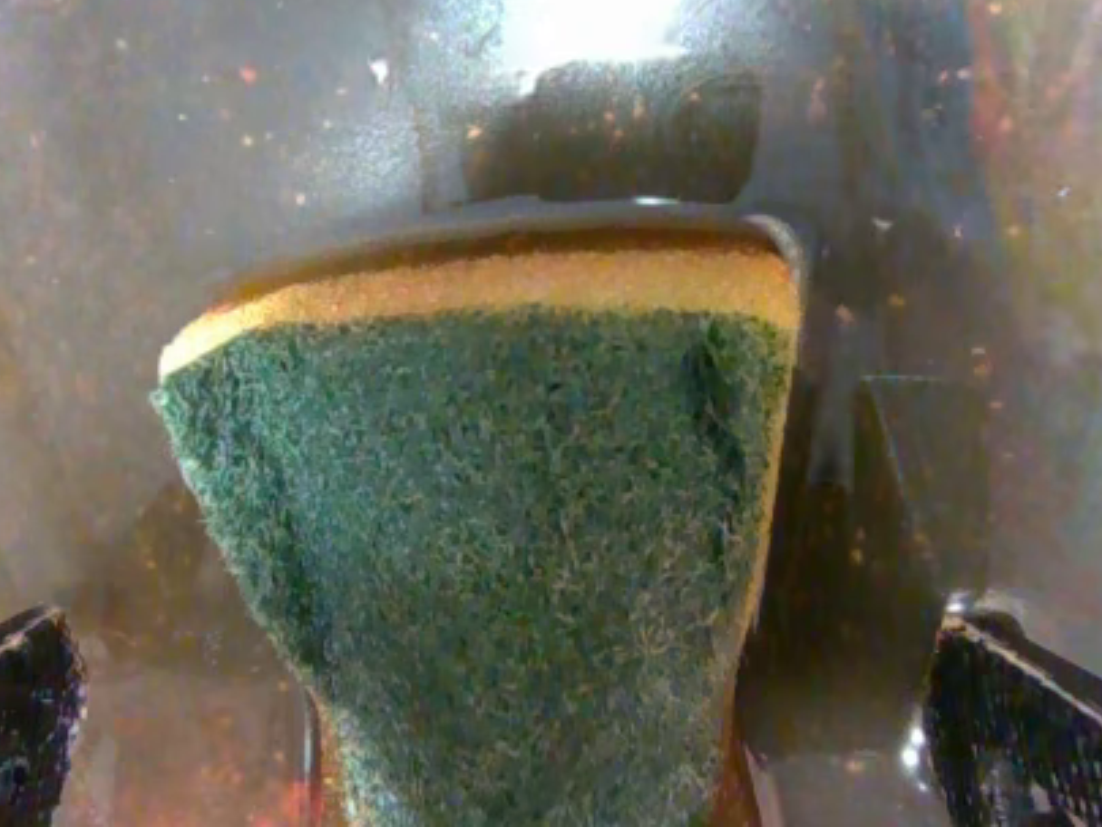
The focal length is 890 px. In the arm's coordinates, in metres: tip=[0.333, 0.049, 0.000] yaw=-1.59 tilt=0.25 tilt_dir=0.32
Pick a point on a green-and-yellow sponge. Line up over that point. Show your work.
Green-and-yellow sponge: pixel (482, 501)
Going straight down, the gripper lands at: (496, 657)
Gap right in the image ≈ 0.001 m
Gap up in the image ≈ 0.024 m
Image right, in the arm's axes = (cos(yaw), sin(yaw)) = (cos(-1.59), sin(-1.59)) = (-0.019, -1.000)
Image up, in the arm's axes = (-sin(yaw), cos(yaw)) = (1.000, -0.019)
Move = gap right × image right + gap up × image up = 0.001 × (-0.019, -1.000) + 0.024 × (1.000, -0.019) = (0.024, -0.001) m
Goal = tip + move = (0.333, 0.049) + (0.024, -0.001) = (0.357, 0.048) m
Distance to move = √(0.024² + (-0.001)²) = 0.024 m
Lined up to begin with (within 0.02 m)? 0.024 ≥ 0.02, so no
